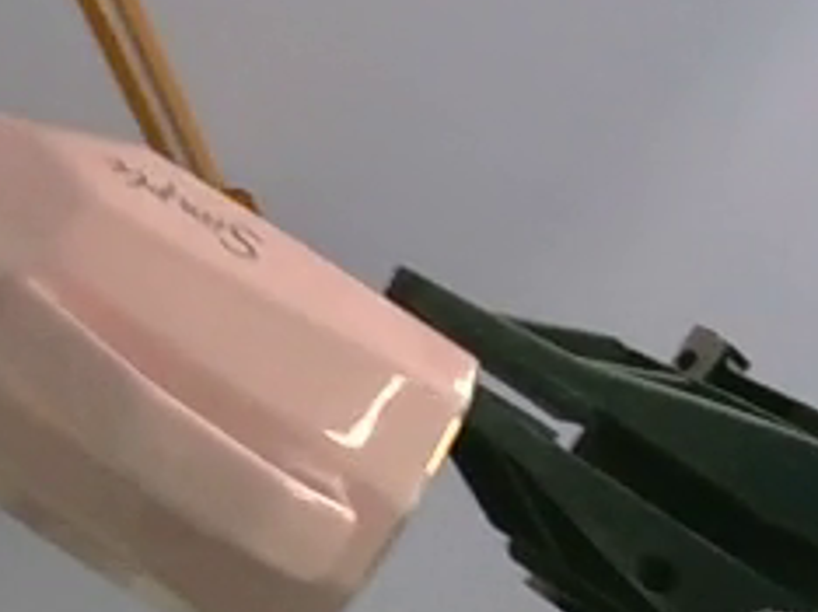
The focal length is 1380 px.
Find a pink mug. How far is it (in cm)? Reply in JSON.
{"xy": [159, 382], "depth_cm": 24.1}
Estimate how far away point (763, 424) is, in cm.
28.4
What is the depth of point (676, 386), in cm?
31.6
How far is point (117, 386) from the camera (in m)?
0.239
